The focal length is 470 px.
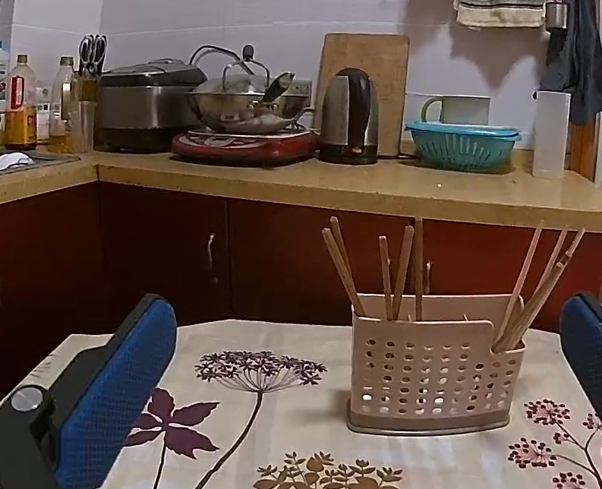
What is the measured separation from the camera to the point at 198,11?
140.2 centimetres

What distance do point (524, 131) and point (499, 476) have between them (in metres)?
1.050

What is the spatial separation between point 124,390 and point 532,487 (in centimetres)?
42.8

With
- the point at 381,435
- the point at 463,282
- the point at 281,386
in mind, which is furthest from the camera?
the point at 463,282

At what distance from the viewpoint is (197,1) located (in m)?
1.394

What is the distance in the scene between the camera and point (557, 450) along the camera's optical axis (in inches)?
16.25

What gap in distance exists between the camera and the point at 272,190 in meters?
0.856

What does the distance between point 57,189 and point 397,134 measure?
2.865ft

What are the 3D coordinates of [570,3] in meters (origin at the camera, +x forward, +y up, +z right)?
(0.948, 0.612, 0.693)

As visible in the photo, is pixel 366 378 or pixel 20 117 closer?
pixel 366 378

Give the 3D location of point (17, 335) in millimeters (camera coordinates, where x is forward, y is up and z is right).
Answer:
(816, -206, -578)

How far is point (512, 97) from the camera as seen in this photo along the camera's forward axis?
1162 mm

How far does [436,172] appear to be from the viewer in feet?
3.311

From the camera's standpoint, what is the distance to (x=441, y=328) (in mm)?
427

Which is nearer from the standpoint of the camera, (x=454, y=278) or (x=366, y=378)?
(x=366, y=378)

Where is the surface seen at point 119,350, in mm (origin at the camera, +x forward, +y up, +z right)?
(97, -24, -41)

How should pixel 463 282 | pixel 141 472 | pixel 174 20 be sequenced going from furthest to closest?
pixel 174 20 > pixel 463 282 > pixel 141 472

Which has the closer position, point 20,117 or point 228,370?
point 228,370

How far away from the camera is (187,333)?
0.705m

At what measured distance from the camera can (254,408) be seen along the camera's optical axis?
522 mm

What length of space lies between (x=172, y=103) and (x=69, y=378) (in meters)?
1.173

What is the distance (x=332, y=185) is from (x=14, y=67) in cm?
101.5

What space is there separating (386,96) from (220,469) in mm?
1068
